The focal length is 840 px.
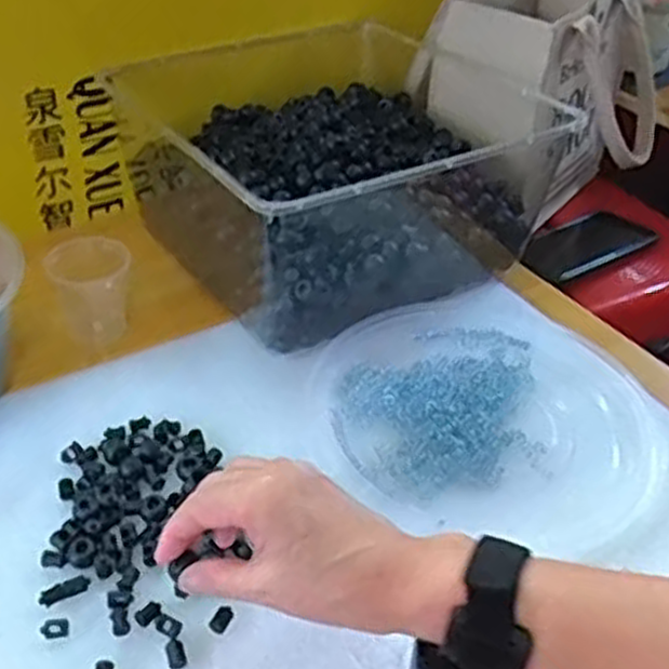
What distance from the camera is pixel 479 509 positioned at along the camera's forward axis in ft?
1.832

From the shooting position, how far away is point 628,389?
0.654m

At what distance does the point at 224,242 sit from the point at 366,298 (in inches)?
4.88

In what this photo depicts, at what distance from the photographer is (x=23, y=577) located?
48.8 centimetres

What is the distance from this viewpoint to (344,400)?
2.064 ft

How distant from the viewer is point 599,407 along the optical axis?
25.20 inches

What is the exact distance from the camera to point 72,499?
53.4 centimetres

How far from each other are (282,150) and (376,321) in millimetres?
168

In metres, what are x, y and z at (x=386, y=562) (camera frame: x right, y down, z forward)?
(0.025, 0.109, 0.401)

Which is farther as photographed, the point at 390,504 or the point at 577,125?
the point at 577,125

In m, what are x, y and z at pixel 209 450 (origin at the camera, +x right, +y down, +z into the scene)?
(-0.088, 0.081, 0.580)

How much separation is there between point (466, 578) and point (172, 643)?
7.11 inches

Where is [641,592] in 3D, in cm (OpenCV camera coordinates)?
(13.2, 11.1, 36.7)

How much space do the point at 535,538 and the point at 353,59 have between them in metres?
0.555

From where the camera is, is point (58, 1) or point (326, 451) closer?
point (326, 451)

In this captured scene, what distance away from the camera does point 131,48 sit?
2.835ft

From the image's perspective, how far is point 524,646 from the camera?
38.1 cm

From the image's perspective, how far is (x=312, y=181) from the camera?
679 mm

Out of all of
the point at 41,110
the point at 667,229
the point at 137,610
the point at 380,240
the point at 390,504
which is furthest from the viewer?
the point at 667,229

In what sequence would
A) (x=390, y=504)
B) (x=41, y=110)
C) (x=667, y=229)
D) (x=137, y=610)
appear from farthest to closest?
(x=667, y=229)
(x=41, y=110)
(x=390, y=504)
(x=137, y=610)

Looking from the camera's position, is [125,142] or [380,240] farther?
[125,142]

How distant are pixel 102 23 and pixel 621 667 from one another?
2.441ft

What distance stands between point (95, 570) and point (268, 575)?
5.56 inches
